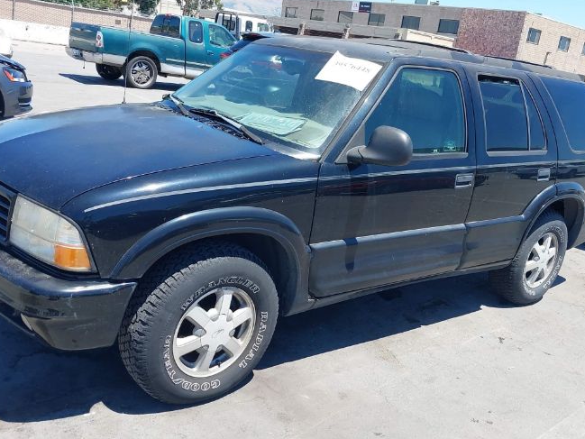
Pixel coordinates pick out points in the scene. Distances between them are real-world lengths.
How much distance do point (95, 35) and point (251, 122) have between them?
12.7 metres

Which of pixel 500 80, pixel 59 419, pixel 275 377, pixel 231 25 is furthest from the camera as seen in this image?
pixel 231 25

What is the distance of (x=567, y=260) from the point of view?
23.1 ft

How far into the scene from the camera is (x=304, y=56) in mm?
4143

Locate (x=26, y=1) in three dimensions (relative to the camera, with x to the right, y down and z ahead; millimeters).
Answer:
(-12890, -10573, 30279)

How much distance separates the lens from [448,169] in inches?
162

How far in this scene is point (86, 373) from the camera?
11.5ft

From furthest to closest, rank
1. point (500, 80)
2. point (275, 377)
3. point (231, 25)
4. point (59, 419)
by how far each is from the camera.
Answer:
point (231, 25), point (500, 80), point (275, 377), point (59, 419)

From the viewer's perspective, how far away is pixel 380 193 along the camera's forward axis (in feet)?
12.2

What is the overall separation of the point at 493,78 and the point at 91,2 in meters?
36.7

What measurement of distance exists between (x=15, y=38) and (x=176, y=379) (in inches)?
1095

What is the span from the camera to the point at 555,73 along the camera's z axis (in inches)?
212

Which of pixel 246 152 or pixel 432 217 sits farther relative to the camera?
pixel 432 217

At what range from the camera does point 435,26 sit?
2310 inches

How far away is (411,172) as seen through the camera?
3.88m

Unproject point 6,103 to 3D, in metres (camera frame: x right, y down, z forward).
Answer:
(-3.74, -1.52, 8.21)

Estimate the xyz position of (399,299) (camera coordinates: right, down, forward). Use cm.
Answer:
(88, 66, 521)

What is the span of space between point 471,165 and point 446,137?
28 centimetres

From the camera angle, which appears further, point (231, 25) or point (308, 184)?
point (231, 25)

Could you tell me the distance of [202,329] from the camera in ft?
10.5

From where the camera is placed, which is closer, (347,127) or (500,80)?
(347,127)

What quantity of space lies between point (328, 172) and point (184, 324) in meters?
1.12

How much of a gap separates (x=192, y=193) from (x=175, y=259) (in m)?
0.34
